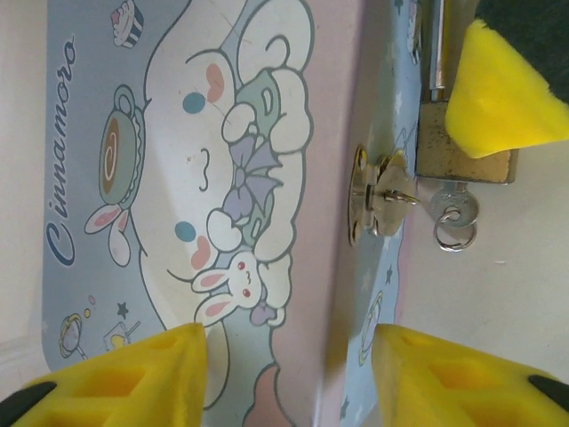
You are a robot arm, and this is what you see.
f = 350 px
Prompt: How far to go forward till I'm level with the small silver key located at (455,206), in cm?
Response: 4.5 centimeters

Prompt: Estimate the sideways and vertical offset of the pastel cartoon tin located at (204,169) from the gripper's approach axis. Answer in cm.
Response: Left: 2.3 centimeters, up: 4.3 centimeters

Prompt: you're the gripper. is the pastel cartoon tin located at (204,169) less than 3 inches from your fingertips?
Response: Yes

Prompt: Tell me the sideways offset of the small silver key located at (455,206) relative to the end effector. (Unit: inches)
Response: Right: 2.3 inches

